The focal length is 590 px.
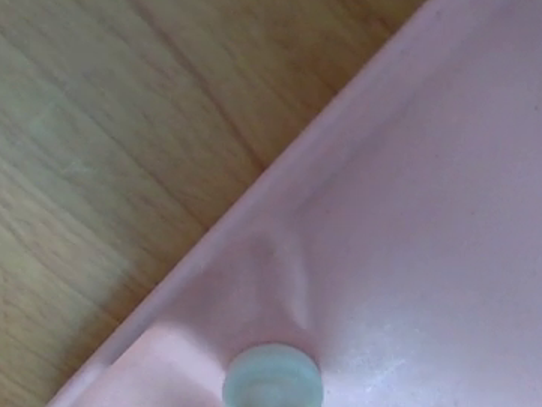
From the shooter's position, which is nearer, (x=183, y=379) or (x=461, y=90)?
(x=461, y=90)

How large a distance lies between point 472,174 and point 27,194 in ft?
0.235

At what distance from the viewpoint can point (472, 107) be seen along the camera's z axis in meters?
0.086

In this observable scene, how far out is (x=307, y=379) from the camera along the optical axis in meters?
0.103

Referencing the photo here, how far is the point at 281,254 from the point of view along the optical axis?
3.80 inches

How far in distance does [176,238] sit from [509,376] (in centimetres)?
6.4

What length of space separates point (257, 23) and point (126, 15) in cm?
1.9

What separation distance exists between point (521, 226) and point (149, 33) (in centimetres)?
6.4

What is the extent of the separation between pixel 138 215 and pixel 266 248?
0.072 feet

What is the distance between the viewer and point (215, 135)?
0.303 feet

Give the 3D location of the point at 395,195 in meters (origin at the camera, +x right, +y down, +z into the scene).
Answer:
(0.019, -0.001, 0.092)

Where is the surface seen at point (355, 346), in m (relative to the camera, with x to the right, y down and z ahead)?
(0.015, 0.025, 0.103)

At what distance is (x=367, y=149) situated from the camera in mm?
89

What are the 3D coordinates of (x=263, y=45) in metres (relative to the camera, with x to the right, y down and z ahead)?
(-0.001, -0.023, 0.087)

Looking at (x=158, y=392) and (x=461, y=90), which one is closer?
(x=461, y=90)

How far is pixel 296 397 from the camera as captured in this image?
100 millimetres

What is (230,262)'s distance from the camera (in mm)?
96

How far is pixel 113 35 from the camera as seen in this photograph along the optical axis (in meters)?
0.087

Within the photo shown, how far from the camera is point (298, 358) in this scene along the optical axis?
0.103 m

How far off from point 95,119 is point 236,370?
0.162 ft
